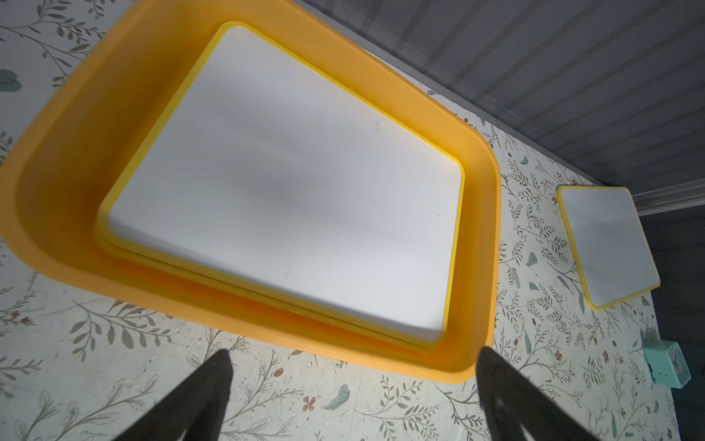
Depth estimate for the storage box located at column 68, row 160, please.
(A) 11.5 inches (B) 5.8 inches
B
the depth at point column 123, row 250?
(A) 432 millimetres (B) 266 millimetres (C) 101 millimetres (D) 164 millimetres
D
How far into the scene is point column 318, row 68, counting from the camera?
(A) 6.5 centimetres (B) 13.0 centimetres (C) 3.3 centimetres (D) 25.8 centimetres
D
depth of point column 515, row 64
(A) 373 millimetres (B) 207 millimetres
A
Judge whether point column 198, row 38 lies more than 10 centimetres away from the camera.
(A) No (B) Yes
B
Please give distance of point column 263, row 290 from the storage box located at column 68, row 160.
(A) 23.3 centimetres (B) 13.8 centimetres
B
